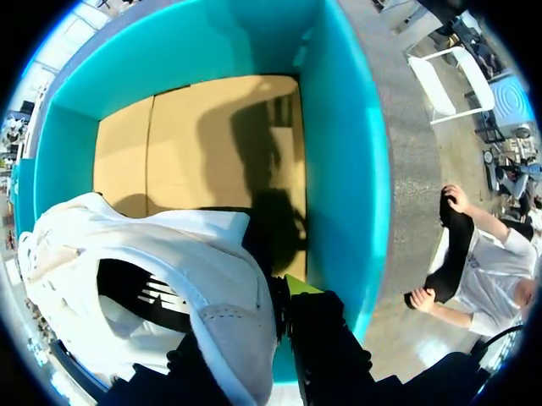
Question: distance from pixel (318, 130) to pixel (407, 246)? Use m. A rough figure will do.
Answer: I'd say 0.23 metres.

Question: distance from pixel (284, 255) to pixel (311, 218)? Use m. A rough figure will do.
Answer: I'd say 0.06 metres.

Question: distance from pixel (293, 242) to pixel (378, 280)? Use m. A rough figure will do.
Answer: I'd say 0.14 metres.

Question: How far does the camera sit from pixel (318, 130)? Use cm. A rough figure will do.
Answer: Maybe 14 centimetres.

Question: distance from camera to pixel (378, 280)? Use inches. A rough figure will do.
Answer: It's 3 inches away.

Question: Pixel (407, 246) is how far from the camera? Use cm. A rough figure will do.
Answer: The depth is 21 centimetres.

